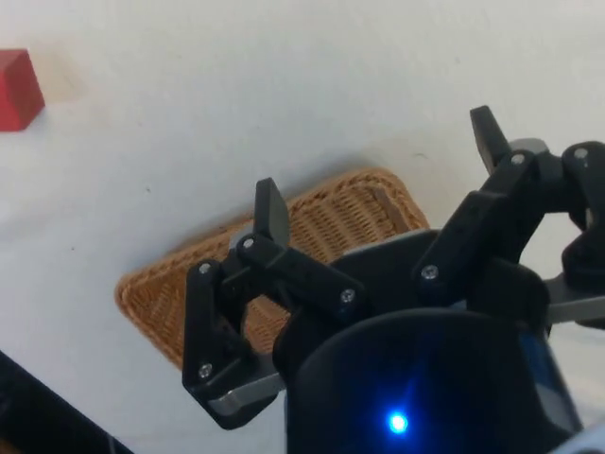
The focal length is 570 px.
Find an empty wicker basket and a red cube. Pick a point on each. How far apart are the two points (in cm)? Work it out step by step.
Empty wicker basket: pixel (326, 227), depth ~ 56.1 cm
Red cube: pixel (16, 89), depth ~ 44.3 cm
Gap in the image plane ~ 26.3 cm
Depth gap = 56.1 - 44.3 = 11.8 cm
Distance = sqrt(gap in the image plane**2 + depth gap**2) = sqrt(26.3**2 + 11.8**2) = 28.8 cm
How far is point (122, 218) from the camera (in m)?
0.567
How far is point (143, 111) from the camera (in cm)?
49.7
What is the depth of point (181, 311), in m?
0.613
